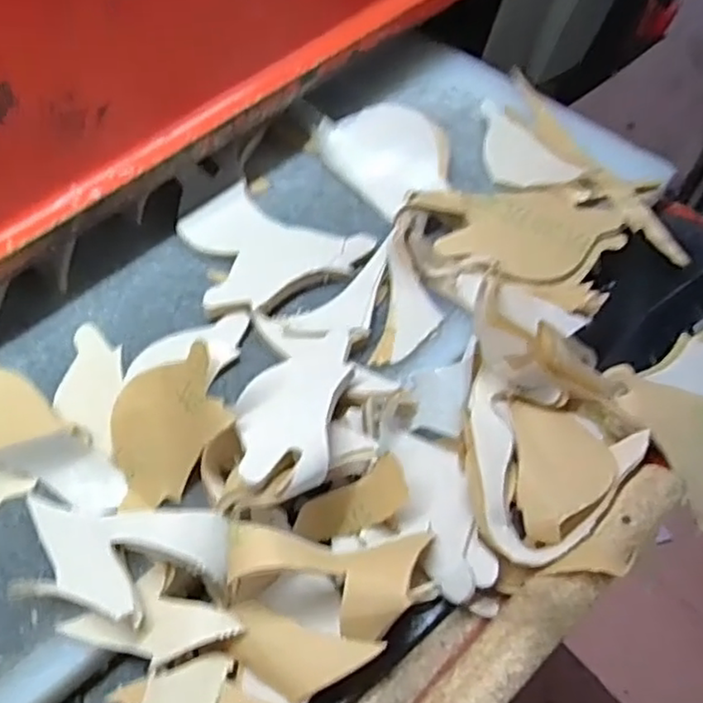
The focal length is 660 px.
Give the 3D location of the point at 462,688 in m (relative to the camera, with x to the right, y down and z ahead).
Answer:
(0.071, 0.218, 0.413)

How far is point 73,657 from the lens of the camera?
0.429 m

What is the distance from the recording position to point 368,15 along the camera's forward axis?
690mm

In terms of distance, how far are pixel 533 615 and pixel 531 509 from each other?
0.263 ft

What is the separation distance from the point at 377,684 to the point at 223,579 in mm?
130

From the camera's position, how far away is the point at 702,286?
25.01 inches

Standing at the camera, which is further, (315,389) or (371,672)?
(315,389)

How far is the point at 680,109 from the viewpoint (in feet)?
5.784

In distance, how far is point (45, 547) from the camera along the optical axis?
465mm

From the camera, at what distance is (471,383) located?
1.821 feet

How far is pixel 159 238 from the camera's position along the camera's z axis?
0.649 metres

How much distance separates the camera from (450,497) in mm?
501

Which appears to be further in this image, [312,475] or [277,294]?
[277,294]

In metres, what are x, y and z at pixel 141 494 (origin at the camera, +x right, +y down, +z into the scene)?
(-0.165, 0.113, 0.493)

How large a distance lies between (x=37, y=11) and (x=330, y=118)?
318 mm

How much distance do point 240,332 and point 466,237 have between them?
0.229 m

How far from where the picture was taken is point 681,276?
645 millimetres

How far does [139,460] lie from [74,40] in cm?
31.3

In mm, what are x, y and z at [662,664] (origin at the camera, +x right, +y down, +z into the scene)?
(689, 706, 1480)

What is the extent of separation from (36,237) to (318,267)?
241 mm

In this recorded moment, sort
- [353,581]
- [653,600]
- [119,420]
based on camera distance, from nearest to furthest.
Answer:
[353,581] → [119,420] → [653,600]

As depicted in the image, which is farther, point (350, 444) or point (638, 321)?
point (638, 321)

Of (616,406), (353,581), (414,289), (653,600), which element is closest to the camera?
(353,581)
